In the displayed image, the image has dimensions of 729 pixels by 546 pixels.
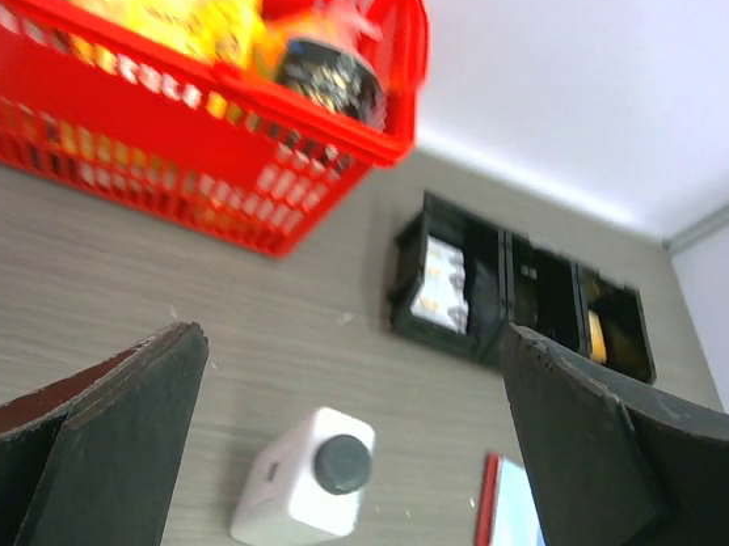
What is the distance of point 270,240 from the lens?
0.54 m

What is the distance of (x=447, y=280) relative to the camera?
2.149 feet

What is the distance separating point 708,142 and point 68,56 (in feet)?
2.95

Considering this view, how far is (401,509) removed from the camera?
500 millimetres

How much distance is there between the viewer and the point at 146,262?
1.675ft

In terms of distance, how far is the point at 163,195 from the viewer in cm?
50.0

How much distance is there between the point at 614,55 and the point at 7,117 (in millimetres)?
720

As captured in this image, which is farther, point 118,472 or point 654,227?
point 654,227

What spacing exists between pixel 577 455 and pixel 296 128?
1.060 ft

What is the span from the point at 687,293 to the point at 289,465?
0.92 m

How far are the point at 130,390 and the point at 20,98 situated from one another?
414 millimetres

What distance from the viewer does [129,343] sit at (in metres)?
0.47

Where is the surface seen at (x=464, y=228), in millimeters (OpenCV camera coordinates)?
(130, -58, 670)

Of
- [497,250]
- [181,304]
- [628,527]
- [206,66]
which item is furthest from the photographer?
[497,250]

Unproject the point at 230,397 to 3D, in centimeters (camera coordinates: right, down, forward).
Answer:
(-12.6, 11.7, 48.1)

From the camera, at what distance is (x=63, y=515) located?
0.08 meters

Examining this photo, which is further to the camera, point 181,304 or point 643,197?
point 643,197

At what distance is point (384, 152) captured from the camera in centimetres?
38.4

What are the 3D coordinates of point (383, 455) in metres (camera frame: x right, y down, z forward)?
(0.019, 0.185, 0.520)

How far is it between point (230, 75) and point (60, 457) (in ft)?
1.03

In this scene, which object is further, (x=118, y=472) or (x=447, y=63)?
(x=447, y=63)

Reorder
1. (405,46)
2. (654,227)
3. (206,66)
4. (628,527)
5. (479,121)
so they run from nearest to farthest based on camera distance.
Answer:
(628,527)
(206,66)
(405,46)
(479,121)
(654,227)

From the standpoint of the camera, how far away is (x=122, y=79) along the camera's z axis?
14.61 inches
